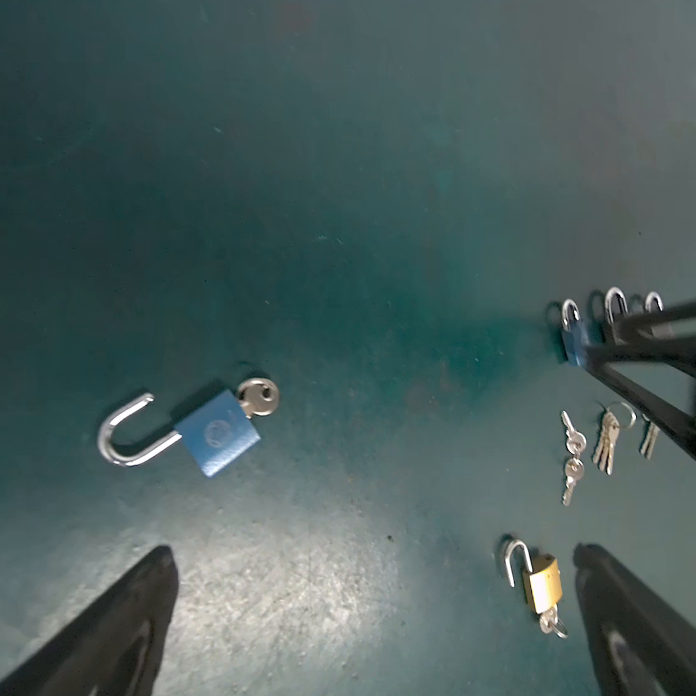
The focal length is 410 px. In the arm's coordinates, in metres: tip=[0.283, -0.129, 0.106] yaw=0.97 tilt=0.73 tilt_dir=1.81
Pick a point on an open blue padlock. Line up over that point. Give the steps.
Open blue padlock: at (213, 433)
Going straight down, the gripper lands at: (250, 474)
Offset right in the image ≈ -0.017 m
Offset up in the image ≈ 0.020 m
Image right, in the arm's axes = (cos(yaw), sin(yaw)) = (cos(0.97), sin(0.97)) = (0.565, 0.825)
Image up, in the arm's axes = (-sin(yaw), cos(yaw)) = (-0.825, 0.565)
Move = offset right * image right + offset up * image up = -0.017 * (0.565, 0.825) + 0.020 * (-0.825, 0.565) = (-0.026, -0.003) m
New position = tip + move = (0.283, -0.129) + (-0.026, -0.003) = (0.257, -0.132) m
Distance to move = sqrt((-0.026)^2 + (-0.003)^2) = 0.026 m
Lined up before the move (within 0.02 m)? 0.026 >= 0.02, so no
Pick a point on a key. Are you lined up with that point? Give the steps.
Key: at (259, 396)
Going straight down, the gripper lands at: (250, 474)
Offset right in the image ≈ 0.002 m
Offset up in the image ≈ 0.032 m
Image right, in the arm's axes = (cos(yaw), sin(yaw)) = (cos(0.97), sin(0.97)) = (0.565, 0.825)
Image up, in the arm's axes = (-sin(yaw), cos(yaw)) = (-0.825, 0.565)
Move = offset right * image right + offset up * image up = 0.002 * (0.565, 0.825) + 0.032 * (-0.825, 0.565) = (-0.025, 0.020) m
New position = tip + move = (0.283, -0.129) + (-0.025, 0.020) = (0.258, -0.109) m
Distance to move = sqrt((-0.025)^2 + 0.020^2) = 0.032 m
Lined up (within 0.02 m)? 0.032 >= 0.02, so no
